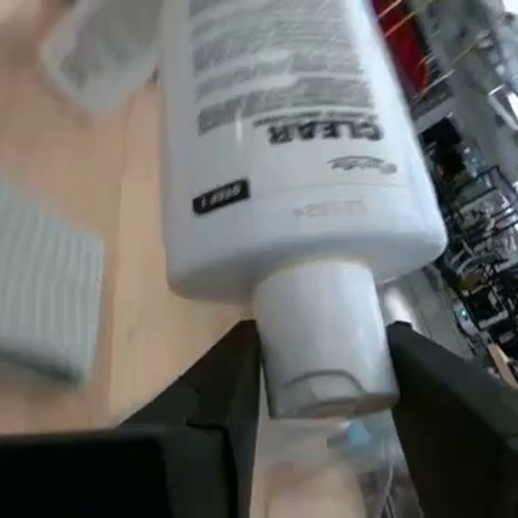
Q: Quick one: the white bottle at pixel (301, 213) relative to the gripper fingertips, in centimeters, axes x right, y up, z forward?
A: [-0.7, 2.8, -1.9]
